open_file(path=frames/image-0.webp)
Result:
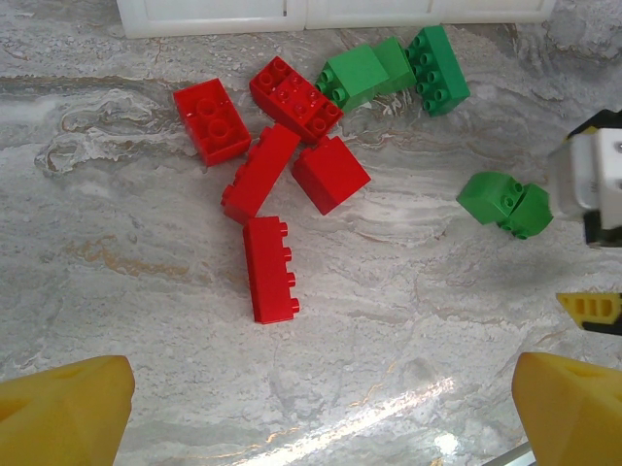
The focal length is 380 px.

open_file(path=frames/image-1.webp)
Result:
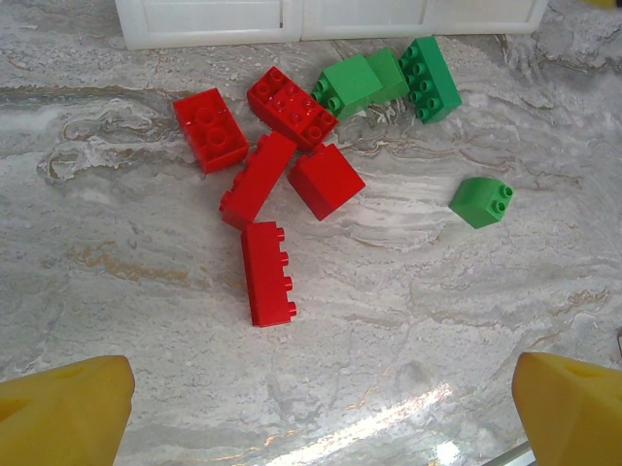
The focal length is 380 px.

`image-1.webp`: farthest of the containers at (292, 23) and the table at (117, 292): The containers
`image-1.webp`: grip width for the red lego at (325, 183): 4.3 cm
